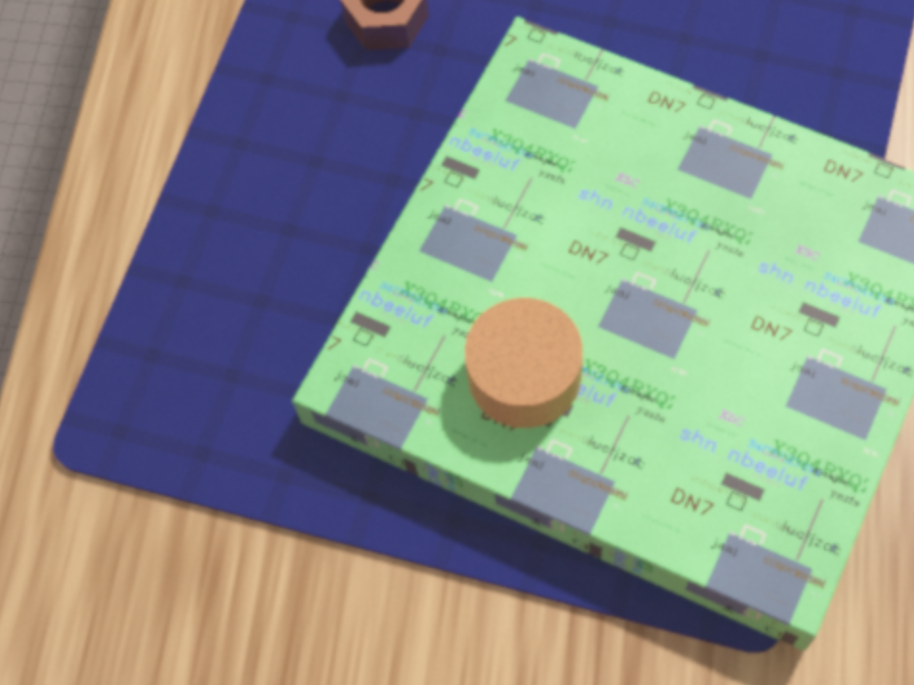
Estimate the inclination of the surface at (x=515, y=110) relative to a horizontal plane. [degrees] Approximately 0°.
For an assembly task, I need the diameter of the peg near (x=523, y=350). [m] Approximately 0.034 m.
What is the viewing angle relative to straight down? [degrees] Approximately 25°.
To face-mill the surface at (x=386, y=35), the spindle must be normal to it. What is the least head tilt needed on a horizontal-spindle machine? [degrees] Approximately 1°.
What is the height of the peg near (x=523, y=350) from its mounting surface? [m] Approximately 0.018 m.
